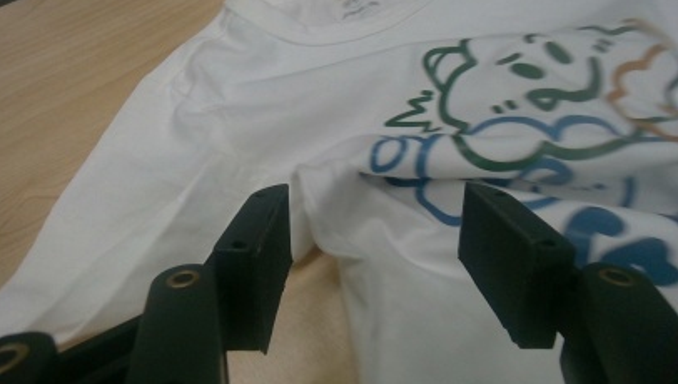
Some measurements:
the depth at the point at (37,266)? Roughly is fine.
14 centimetres
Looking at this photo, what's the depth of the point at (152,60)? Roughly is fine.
21 centimetres
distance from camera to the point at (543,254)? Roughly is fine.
7 centimetres
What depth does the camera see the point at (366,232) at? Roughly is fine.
13 centimetres
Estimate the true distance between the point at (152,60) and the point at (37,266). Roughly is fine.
13 centimetres
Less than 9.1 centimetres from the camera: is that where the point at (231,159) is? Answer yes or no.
No
